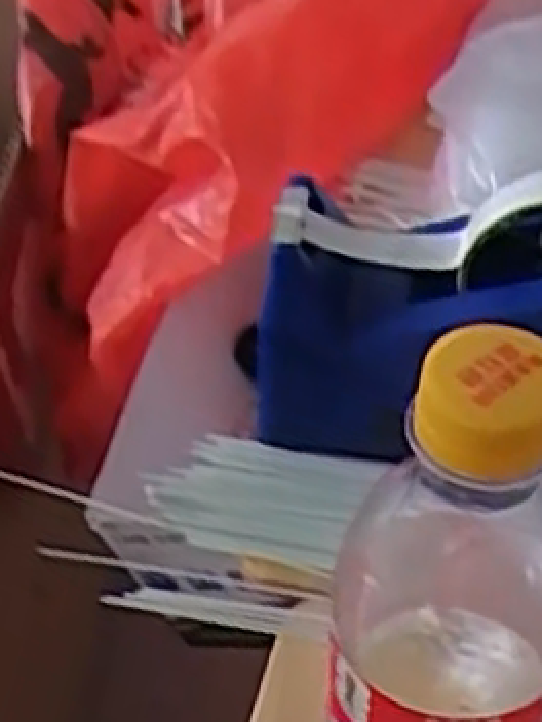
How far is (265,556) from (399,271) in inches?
4.97

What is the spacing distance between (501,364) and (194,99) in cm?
42.5

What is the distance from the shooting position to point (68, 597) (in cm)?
85.8

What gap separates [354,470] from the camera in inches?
22.31

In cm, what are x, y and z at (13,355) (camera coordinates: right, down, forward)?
(-14.2, -0.2, 76.0)

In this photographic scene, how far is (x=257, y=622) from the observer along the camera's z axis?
20.56 inches

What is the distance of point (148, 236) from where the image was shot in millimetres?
704

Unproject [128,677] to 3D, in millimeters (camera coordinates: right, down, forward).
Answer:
(-99, 218, 915)

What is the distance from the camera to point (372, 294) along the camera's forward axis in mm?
543

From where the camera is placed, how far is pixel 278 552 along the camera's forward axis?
54.6cm

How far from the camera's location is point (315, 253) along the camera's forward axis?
0.537 m

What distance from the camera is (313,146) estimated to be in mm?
734

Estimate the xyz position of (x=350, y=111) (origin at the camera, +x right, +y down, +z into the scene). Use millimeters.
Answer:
(43, -132, 752)

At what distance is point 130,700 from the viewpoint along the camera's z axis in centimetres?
92.4

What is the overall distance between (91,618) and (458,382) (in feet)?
2.105

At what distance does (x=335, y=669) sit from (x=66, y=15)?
56.3 centimetres
